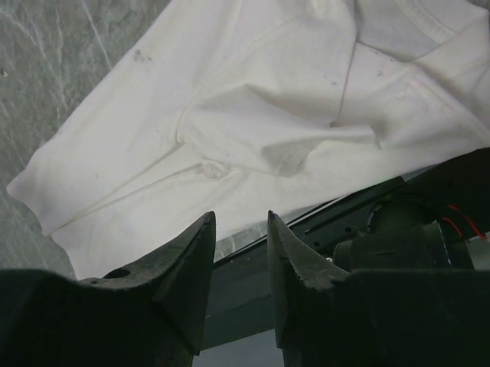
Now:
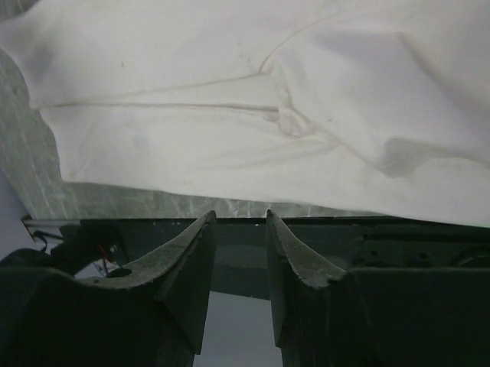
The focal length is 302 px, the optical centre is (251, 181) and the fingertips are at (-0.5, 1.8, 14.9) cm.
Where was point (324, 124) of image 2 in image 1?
[228, 159]
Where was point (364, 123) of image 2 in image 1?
[247, 147]
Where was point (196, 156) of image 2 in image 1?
[166, 222]
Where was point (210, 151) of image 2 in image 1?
[173, 214]
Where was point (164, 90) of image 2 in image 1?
[128, 182]
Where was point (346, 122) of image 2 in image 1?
[238, 152]
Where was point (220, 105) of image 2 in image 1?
[167, 177]
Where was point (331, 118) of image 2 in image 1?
[227, 153]
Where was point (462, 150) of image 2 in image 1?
[321, 138]
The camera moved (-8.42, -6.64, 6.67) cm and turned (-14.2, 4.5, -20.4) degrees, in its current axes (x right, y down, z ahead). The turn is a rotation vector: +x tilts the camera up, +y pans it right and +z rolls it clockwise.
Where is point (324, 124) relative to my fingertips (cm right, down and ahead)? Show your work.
In image 1: (228, 159)
Lens distortion: small
Without the rotation = (228, 159) rotated by (14.2, -4.5, 20.4) degrees = (226, 70)
Parallax in x = 226 - 324 = -98 px
Pixels from centre = 226 - 251 = -25 px
Depth = (focal length · move right - pixels from centre · move ahead) / parallax = (302 · (-8.42) - (-25) · 6.67) / (-98) = (-2542.84 - (-166.75)) / (-98) = -2376.09 / (-98) = 24.2 cm
Right of the camera = (x - centre x) · depth / focal length = (324 - 251) · 24.2 / 302 = 5.8 cm
Down from the camera = (y - centre y) · depth / focal length = (124 - 181) · 24.2 / 302 = -4.6 cm
From the fingertips = (right, down, depth) - fingertips = (5.8, -4.6, 24.2) - (-0.5, 1.8, 14.9) = (6.3, -6.4, 9.3) cm
Between the fingers? no
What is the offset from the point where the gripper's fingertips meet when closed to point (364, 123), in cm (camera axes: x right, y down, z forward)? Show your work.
In image 1: (247, 147)
Lens distortion: small
Without the rotation = (247, 147) rotated by (14.2, -4.5, 20.4) degrees = (249, 65)
Parallax in x = 249 - 364 = -115 px
Pixels from centre = 249 - 251 = -2 px
Depth = (focal length · move right - pixels from centre · move ahead) / parallax = (302 · (-8.42) - (-2) · 6.67) / (-115) = (-2542.84 - (-13.34)) / (-115) = -2529.5 / (-115) = 22.0 cm
Right of the camera = (x - centre x) · depth / focal length = (364 - 251) · 22.0 / 302 = 8.2 cm
Down from the camera = (y - centre y) · depth / focal length = (123 - 181) · 22.0 / 302 = -4.2 cm
From the fingertips = (right, down, depth) - fingertips = (8.2, -4.2, 22.0) - (-0.5, 1.8, 14.9) = (8.7, -6.0, 7.1) cm
Between the fingers? no
